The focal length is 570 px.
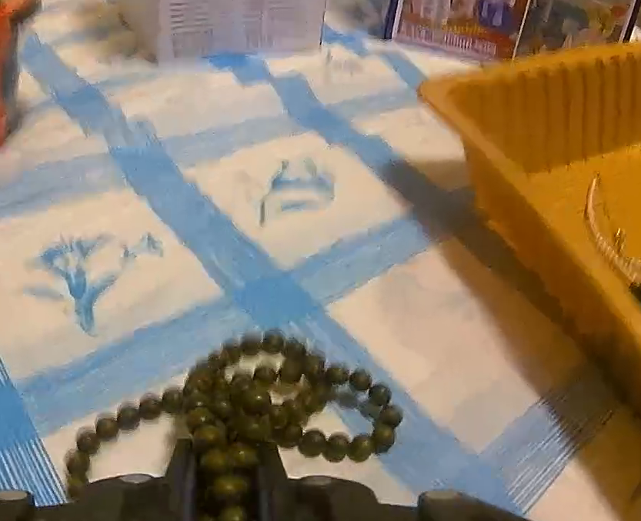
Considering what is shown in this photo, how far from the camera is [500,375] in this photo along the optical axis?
217 millimetres

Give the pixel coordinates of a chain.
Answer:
(617,255)

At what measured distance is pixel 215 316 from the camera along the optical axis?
0.216 meters

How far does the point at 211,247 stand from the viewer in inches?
9.65

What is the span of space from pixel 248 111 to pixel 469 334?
19.1 centimetres

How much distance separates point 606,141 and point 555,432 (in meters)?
0.211

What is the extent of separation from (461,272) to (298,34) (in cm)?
25.0

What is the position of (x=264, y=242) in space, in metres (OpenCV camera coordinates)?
(-0.025, -0.008, 0.253)

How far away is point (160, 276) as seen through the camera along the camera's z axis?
227 millimetres

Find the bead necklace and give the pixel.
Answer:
(245, 410)

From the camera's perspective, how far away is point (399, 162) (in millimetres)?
322

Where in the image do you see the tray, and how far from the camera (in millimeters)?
(590, 133), 321 millimeters

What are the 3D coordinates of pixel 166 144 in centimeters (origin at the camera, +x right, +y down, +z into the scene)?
(-8.2, -6.5, 30.2)

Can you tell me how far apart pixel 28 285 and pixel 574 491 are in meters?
0.225

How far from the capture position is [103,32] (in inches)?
16.61

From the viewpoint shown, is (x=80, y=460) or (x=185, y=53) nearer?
(x=80, y=460)

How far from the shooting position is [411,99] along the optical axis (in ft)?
1.282

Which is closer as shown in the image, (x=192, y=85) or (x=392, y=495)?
(x=392, y=495)

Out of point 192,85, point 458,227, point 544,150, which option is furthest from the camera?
point 192,85

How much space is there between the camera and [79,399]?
0.177 meters
